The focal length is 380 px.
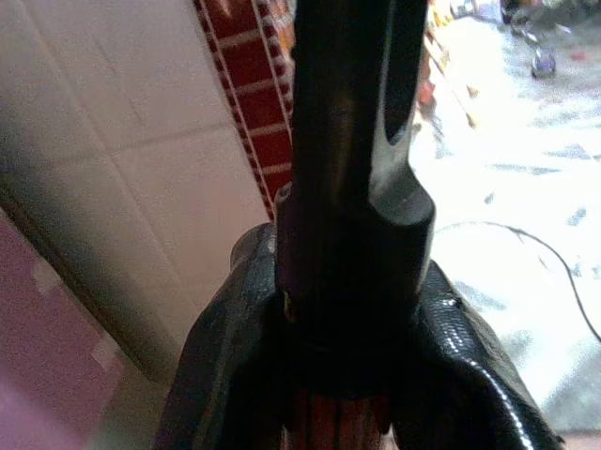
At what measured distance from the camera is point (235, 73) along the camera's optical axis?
430 millimetres

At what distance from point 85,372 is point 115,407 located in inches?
3.18

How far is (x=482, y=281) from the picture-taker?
109.8 centimetres

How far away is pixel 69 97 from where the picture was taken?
479mm

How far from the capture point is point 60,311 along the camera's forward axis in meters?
0.500

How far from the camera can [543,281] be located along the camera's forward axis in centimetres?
104.4

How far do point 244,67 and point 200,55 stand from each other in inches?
2.05

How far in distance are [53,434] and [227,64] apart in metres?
0.489

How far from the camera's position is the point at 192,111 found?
46.7cm

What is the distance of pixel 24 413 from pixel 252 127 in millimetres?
420

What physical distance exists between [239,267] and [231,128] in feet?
1.396

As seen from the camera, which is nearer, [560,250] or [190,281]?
[190,281]

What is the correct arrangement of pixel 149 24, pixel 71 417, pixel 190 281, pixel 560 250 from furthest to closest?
pixel 560 250
pixel 190 281
pixel 71 417
pixel 149 24

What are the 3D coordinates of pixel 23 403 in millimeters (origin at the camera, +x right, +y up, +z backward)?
(-314, -204, -434)

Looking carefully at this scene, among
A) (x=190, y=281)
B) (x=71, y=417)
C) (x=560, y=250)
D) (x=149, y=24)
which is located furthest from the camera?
(x=560, y=250)

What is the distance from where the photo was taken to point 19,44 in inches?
17.51

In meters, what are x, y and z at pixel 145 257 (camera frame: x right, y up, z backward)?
(-0.255, -0.055, -0.625)

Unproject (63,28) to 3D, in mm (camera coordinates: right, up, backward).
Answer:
(-267, 220, -432)

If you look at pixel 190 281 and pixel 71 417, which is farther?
pixel 190 281

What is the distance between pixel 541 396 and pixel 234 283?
993 millimetres

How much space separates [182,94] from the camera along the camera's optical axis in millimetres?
457

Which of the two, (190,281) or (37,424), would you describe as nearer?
(37,424)

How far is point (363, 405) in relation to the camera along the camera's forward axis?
6.4 cm
